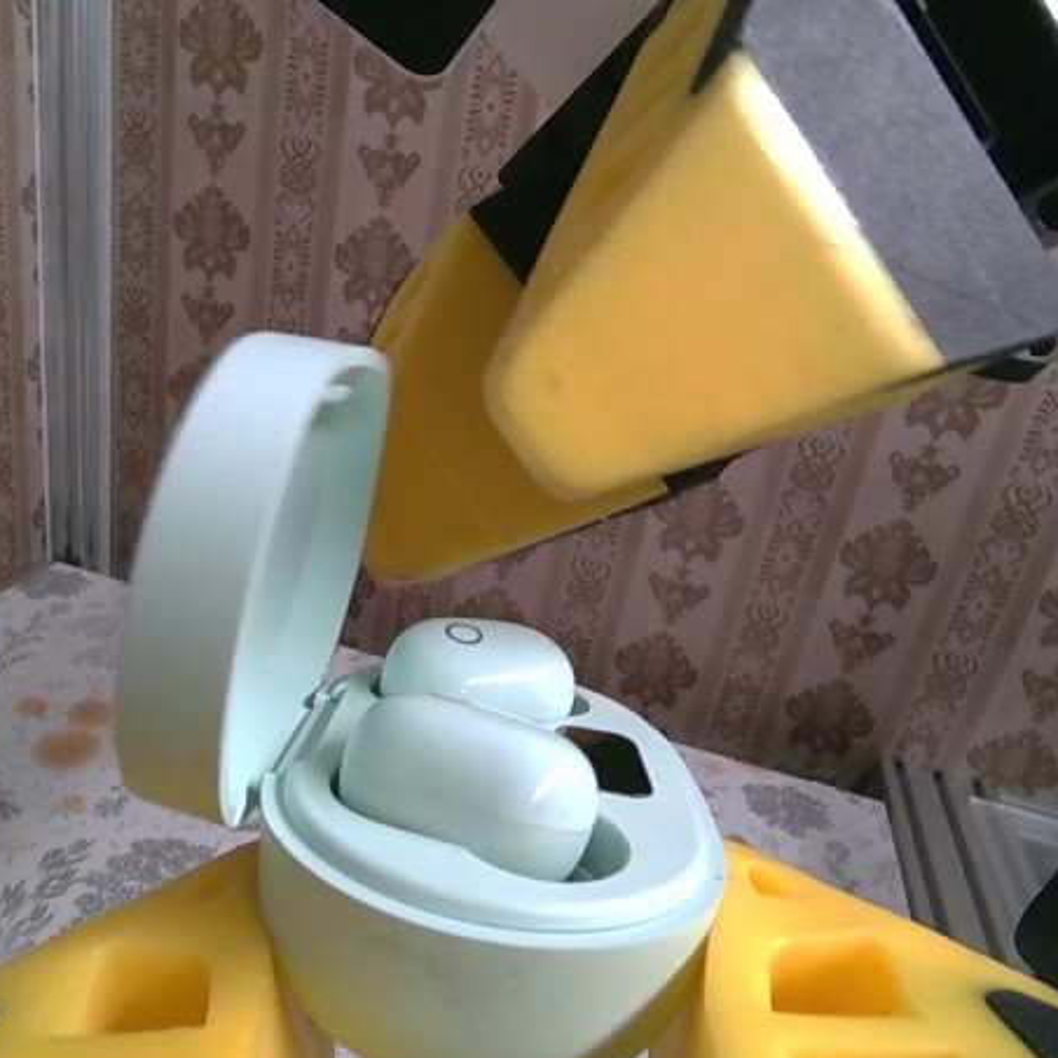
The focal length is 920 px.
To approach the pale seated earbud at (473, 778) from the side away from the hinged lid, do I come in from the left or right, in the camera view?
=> right
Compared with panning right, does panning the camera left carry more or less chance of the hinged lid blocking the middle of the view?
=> more
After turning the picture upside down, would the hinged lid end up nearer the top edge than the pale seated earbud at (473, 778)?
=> no
